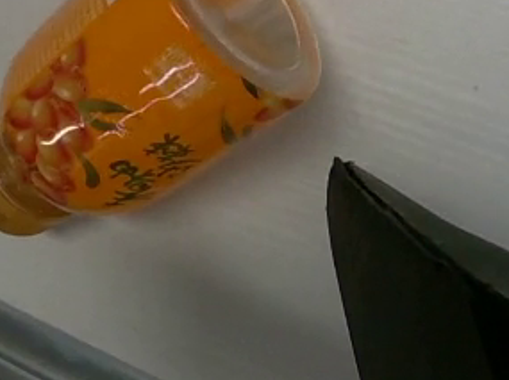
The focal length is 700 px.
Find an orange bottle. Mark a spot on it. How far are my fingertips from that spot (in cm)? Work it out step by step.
Where the fingertips would meet: at (138, 179), depth ≈ 14.9 cm
Orange bottle: at (181, 47), depth ≈ 16.1 cm
Forward = object depth - fingertip depth = 16.1 - 14.9 = 1.2 cm
Right of the fingertips ≈ 0.9 cm
Down from the fingertips ≈ -2.9 cm
Total distance = sqrt(forward^2 + right^2 + down^2) = sqrt(1.2^2 + 0.9^2 + (-2.9)^2) = 3.3 cm
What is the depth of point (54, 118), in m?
0.18
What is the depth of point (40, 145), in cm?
18.9
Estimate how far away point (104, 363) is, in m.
0.26
